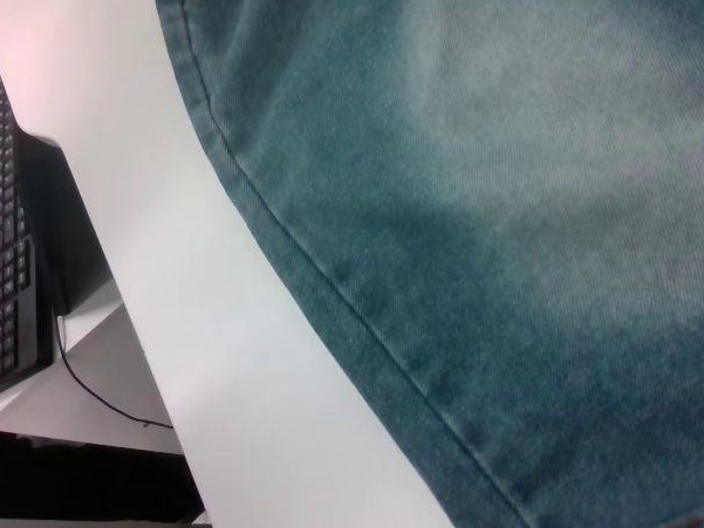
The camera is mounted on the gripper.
distance from camera to the point at (89, 77)?
A. 433 mm B. 732 mm C. 1239 mm
A
How far would I have to move to get from the point at (400, 520) to the point at (416, 436) in a straight line?
A. 28 mm B. 39 mm
A
which one closer to camera, the point at (400, 520) or the point at (217, 324)?
A. the point at (217, 324) B. the point at (400, 520)
B
Determine whether the point at (416, 436) is positioned at a distance of less than 600 mm from the camera.
A. Yes B. No
A
Need depth of the point at (648, 242) from the camera.
A. 203 mm B. 430 mm
A
What is the depth value of the point at (655, 302)?
A. 197 mm B. 41 mm C. 69 mm D. 116 mm
A
